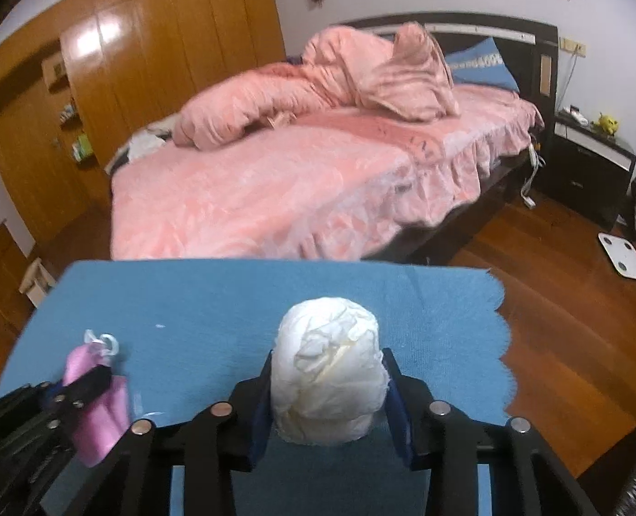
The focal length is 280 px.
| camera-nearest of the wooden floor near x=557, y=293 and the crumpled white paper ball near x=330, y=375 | crumpled white paper ball |
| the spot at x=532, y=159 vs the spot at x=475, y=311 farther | spot at x=532, y=159 |
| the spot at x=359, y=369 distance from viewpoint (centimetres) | 8.5 |
